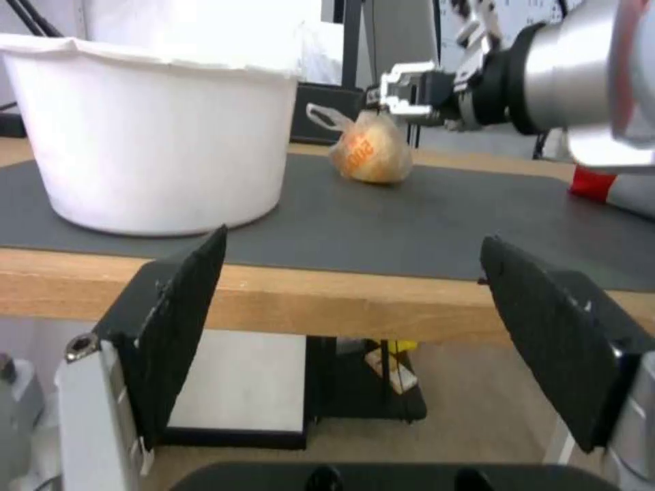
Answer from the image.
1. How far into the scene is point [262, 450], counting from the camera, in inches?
42.3in.
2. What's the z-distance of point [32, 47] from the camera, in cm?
18.5cm.
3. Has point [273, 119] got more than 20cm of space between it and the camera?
Yes.
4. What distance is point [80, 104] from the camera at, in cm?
19.8cm.
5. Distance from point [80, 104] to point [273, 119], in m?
0.124m.
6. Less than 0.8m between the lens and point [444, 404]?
No.
